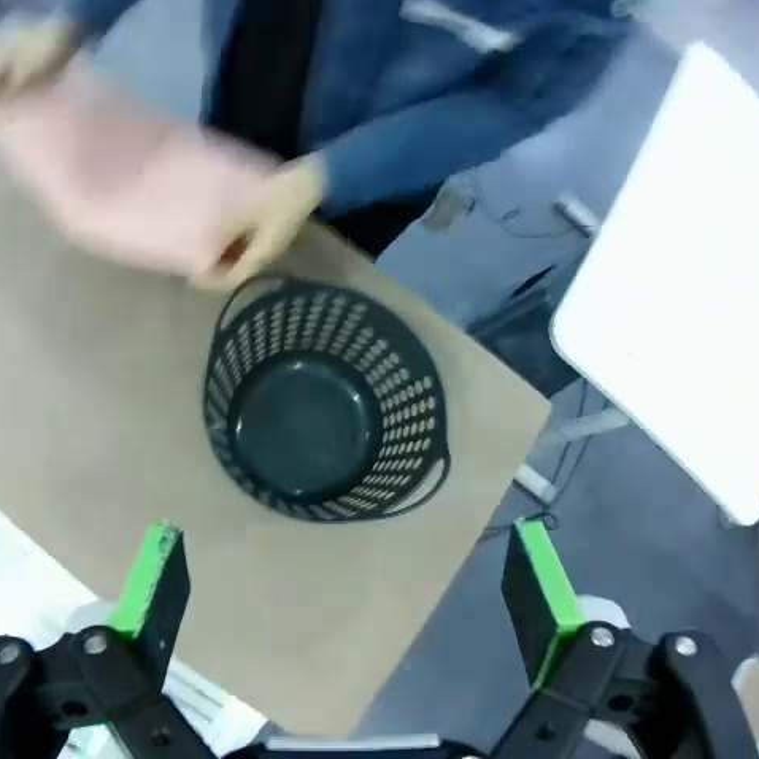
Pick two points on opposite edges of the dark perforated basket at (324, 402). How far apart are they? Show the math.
True size ≈ 25.3 cm
Edges: (204, 380), (444, 428)
Size in pixels = sqrt((444 - 204)^2 + (428 - 380)^2) = 245 px
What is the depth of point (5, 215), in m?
0.74
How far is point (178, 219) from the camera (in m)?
0.60
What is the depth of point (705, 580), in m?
1.77
